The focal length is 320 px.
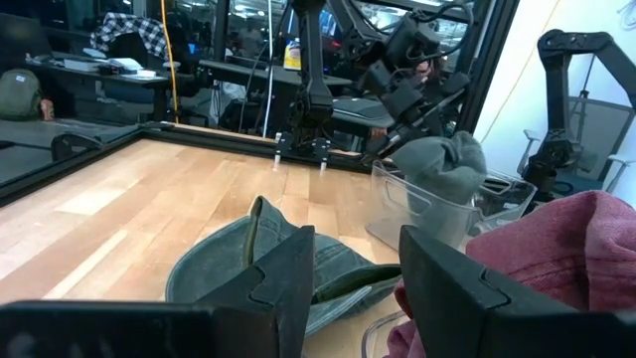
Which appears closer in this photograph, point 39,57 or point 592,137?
point 39,57

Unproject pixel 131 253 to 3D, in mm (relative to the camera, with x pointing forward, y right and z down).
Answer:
(370, -219, 81)

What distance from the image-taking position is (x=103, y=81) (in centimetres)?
202.9

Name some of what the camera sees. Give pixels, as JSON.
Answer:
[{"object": "maroon hat", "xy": [566, 254]}]

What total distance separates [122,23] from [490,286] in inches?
175.00

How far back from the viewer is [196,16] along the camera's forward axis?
10.793 ft

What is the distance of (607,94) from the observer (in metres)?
2.983

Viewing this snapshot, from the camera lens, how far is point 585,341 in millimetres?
37

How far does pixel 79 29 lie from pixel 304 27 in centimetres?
400.5

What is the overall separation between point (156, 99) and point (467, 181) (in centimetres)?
246.3

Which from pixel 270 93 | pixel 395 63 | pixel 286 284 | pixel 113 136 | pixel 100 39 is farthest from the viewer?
pixel 100 39

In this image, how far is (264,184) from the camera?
2.056 ft

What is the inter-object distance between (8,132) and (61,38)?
1.144 metres

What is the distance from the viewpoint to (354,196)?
651mm

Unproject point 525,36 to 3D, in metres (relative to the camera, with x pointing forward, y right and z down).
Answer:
(3.196, 2.056, -1.475)

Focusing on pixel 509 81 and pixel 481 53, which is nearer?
pixel 481 53

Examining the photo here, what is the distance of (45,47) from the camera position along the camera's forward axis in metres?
2.252

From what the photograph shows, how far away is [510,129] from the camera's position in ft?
11.286
